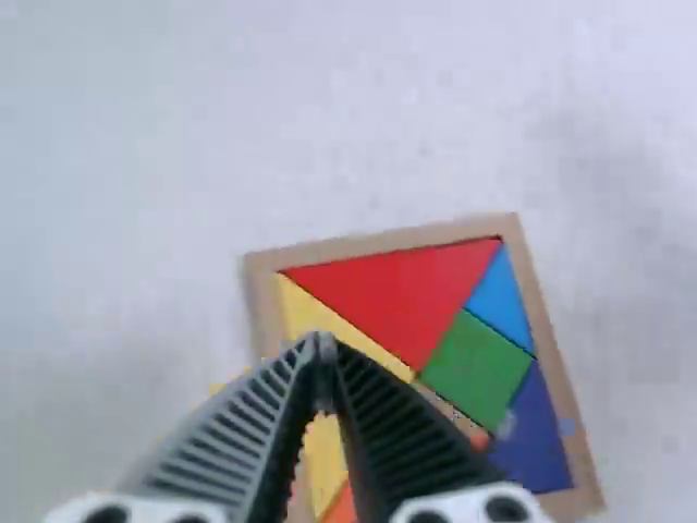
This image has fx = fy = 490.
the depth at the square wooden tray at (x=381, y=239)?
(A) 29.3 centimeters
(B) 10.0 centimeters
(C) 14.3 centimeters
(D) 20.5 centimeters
(D) 20.5 centimeters
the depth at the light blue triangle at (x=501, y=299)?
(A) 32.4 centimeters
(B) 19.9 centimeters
(B) 19.9 centimeters
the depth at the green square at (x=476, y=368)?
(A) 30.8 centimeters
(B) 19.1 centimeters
(B) 19.1 centimeters
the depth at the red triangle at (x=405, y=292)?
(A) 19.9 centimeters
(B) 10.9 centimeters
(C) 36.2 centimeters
(A) 19.9 centimeters
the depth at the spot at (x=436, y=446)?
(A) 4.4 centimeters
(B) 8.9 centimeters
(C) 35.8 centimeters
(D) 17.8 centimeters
(B) 8.9 centimeters
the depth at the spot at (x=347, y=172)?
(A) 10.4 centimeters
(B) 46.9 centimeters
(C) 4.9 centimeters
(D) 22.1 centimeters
(D) 22.1 centimeters
